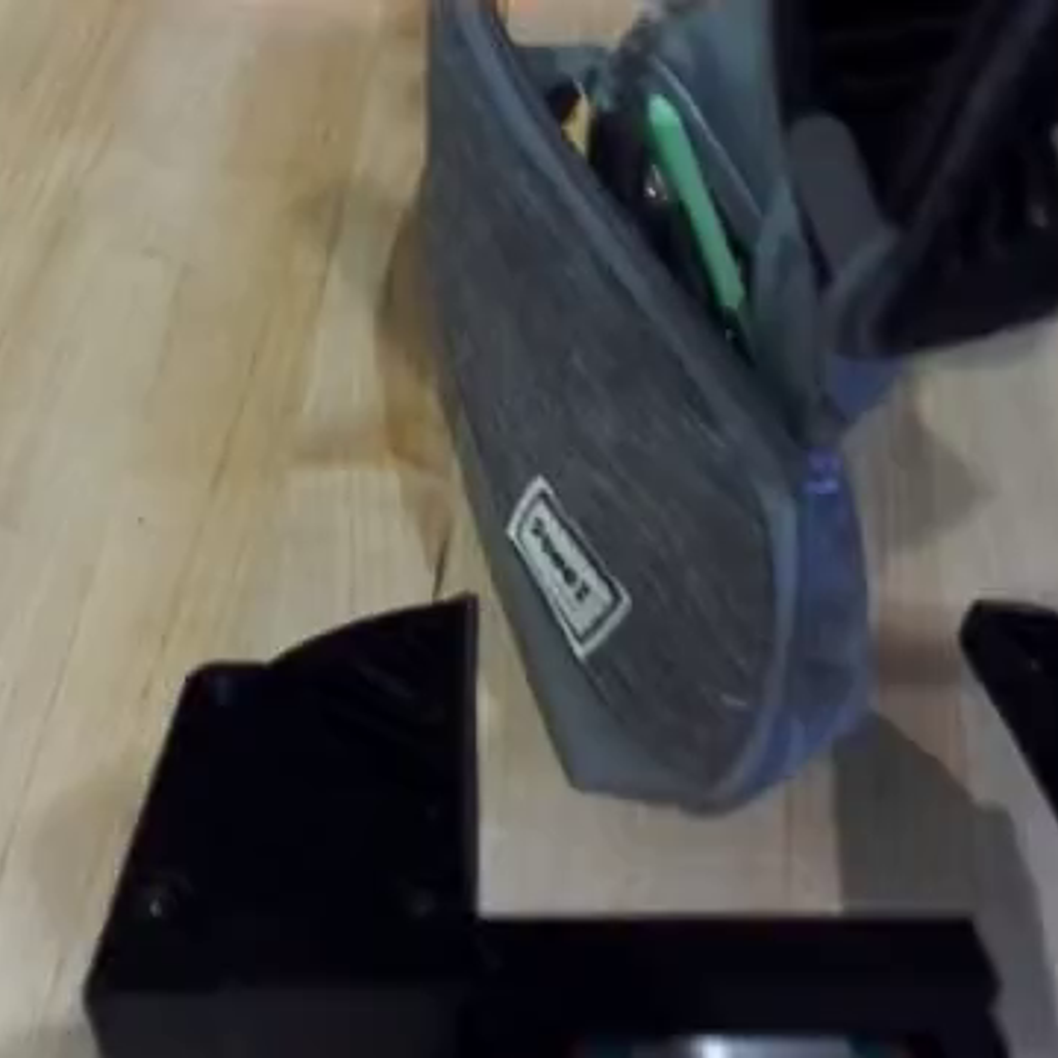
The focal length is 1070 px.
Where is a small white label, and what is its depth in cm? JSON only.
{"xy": [586, 592], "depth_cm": 24.1}
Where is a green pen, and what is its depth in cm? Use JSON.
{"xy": [671, 145], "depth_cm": 30.4}
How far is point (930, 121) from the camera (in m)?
0.142
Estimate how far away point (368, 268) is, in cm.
33.9
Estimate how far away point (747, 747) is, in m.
0.216
